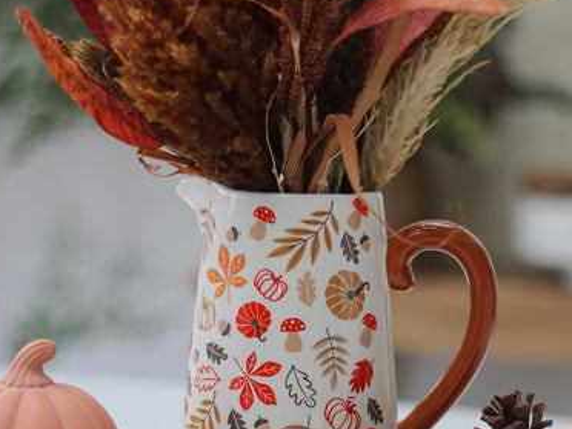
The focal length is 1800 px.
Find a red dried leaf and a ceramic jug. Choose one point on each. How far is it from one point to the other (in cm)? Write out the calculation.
Red dried leaf: pixel (425, 0), depth ≈ 87.6 cm
Ceramic jug: pixel (306, 354), depth ≈ 99.3 cm
Offset across the image ≈ 18.2 cm
Depth offset = 99.3 − 87.6 = 11.7 cm
Total distance = √(offset across the image² + depth offset²) = √(18.2² + 11.7²) = 21.6 cm
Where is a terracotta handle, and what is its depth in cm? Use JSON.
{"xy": [475, 319], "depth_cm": 104.6}
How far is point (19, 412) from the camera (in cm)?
94.9
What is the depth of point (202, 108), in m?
0.929
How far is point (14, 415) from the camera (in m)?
0.948
